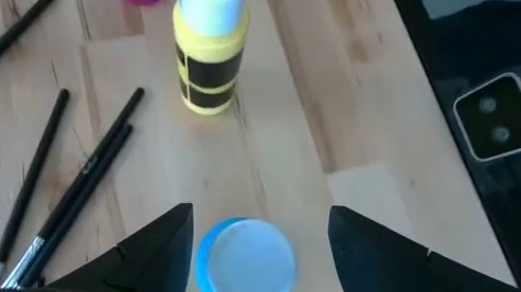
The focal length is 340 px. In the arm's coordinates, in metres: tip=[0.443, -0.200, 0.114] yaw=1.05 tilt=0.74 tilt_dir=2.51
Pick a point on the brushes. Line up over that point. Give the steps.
Brushes: pixel (69, 208)
Spot straight below the gripper: (263, 226)
Gap right in the picture ≈ -0.093 m
Gap up in the picture ≈ 0.026 m
Picture right, in the arm's axes = (cos(yaw), sin(yaw)) = (cos(1.05), sin(1.05)) = (0.498, 0.867)
Picture up, in the arm's axes = (-sin(yaw), cos(yaw)) = (-0.867, 0.498)
Move = gap right · picture right + gap up · picture up = -0.093 · (0.498, 0.867) + 0.026 · (-0.867, 0.498) = (-0.069, -0.068) m
Goal = tip + move = (0.443, -0.200) + (-0.069, -0.068) = (0.374, -0.268) m
Distance to move = √((-0.069)² + (-0.068)²) = 0.097 m
Lined up before the move (within 0.02 m)? 0.097 ≥ 0.02, so no
